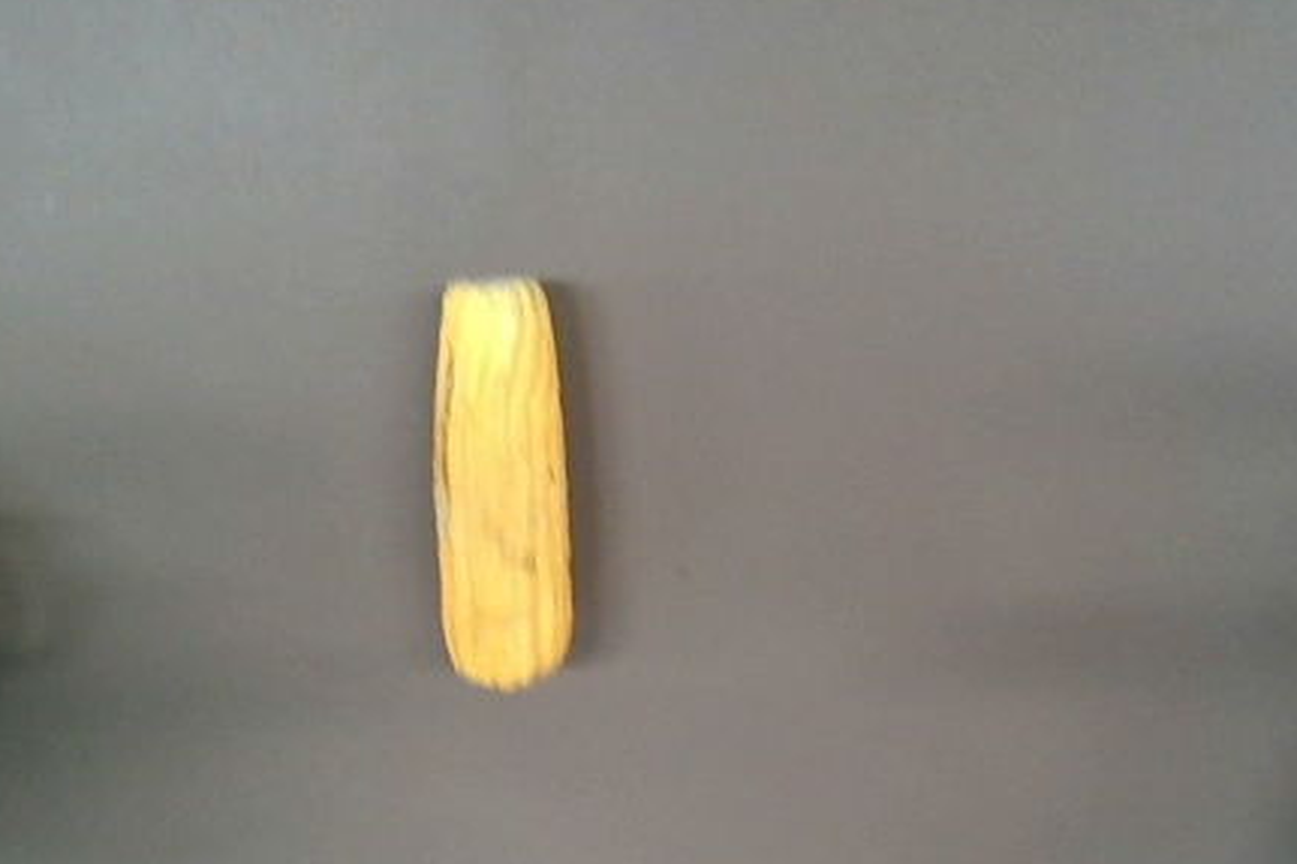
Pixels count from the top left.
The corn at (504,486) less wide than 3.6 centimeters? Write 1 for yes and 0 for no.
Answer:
0
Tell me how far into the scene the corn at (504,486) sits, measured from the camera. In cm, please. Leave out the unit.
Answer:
43.6
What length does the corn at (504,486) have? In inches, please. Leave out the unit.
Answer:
6.2
